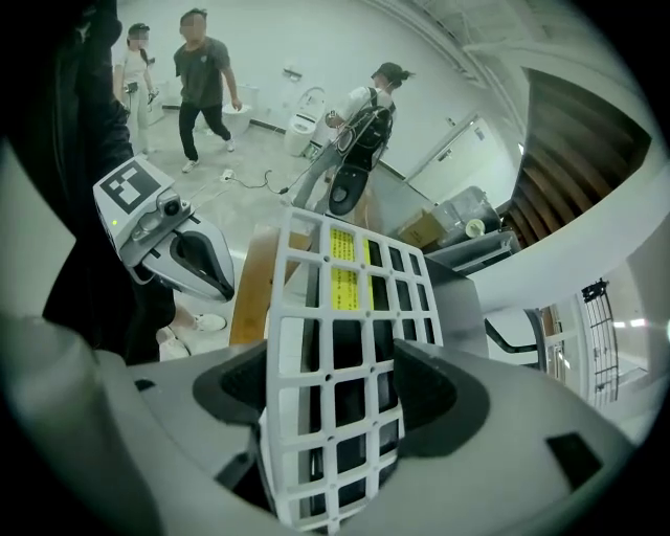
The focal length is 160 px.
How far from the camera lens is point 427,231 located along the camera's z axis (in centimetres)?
179.3

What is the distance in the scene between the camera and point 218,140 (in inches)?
71.44

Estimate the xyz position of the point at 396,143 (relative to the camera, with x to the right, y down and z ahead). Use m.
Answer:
(1.323, -2.553, 2.643)

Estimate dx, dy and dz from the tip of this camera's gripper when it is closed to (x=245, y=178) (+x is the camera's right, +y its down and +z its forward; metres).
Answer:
(-1.109, -1.204, 1.629)

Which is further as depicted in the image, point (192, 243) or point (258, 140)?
point (258, 140)

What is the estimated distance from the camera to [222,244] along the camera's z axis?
0.163 meters

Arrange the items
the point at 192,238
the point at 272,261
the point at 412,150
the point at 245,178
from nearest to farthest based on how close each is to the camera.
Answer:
1. the point at 192,238
2. the point at 272,261
3. the point at 245,178
4. the point at 412,150

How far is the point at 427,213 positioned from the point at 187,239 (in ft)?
6.884

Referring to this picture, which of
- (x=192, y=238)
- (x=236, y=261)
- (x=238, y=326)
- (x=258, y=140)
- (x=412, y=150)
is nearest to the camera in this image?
(x=192, y=238)

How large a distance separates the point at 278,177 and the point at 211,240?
2270mm

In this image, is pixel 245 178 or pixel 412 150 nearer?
pixel 245 178

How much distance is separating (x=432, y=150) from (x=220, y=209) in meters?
4.019

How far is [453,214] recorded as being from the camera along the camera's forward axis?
177.5 centimetres

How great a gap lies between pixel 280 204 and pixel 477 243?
76.80 inches

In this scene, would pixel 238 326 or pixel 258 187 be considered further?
pixel 258 187

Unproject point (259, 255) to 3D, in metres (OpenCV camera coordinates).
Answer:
(-0.299, -0.048, 0.614)

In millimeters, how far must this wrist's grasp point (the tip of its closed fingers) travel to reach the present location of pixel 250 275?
550

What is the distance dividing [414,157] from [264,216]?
336.8 centimetres

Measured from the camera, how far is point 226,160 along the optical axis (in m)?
1.728

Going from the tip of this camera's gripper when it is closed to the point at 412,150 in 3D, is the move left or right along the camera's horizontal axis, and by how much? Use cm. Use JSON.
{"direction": "right", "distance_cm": 172.7}

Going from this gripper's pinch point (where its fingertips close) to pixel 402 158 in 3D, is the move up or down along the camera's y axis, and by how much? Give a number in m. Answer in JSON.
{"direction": "up", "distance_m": 2.457}

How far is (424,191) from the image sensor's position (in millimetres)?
3537

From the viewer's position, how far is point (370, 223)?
1981mm

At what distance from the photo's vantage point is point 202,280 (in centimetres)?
13.6

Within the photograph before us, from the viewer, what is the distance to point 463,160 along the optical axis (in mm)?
2558

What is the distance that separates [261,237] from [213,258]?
550mm

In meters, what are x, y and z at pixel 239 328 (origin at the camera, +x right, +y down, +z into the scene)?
(-0.314, 0.205, 0.473)
